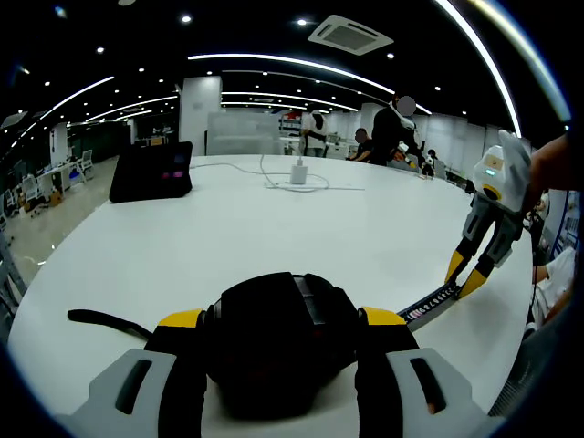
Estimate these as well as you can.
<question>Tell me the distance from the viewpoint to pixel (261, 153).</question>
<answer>Somewhere near 115.5 centimetres.</answer>
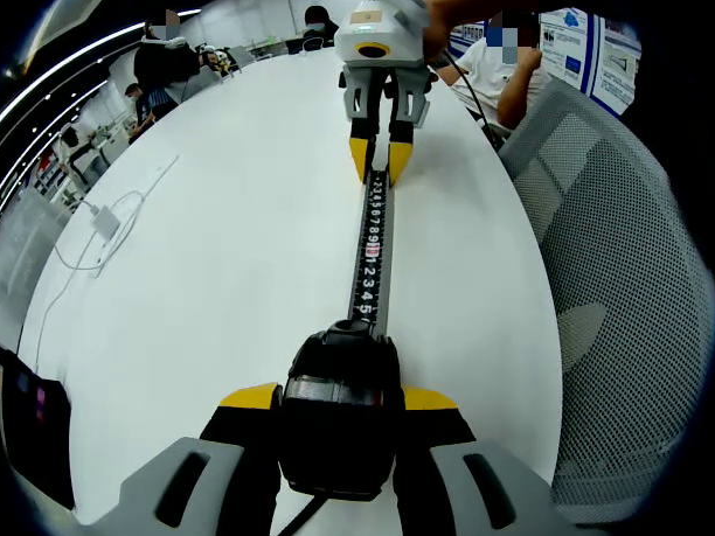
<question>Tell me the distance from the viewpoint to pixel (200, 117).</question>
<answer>Somewhere near 54.6 centimetres.</answer>
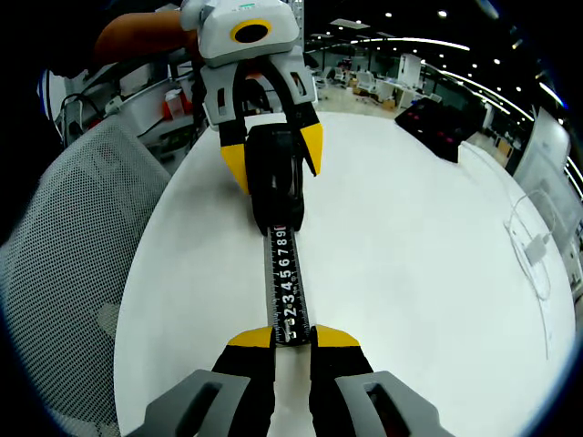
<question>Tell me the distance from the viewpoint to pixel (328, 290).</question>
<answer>Somewhere near 14.7 centimetres.</answer>
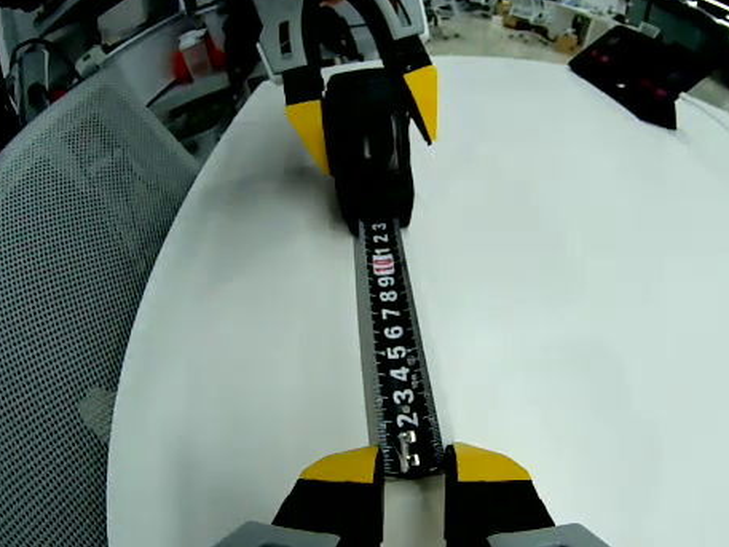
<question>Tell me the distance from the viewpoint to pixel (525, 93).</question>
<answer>Somewhere near 33.4 centimetres.</answer>
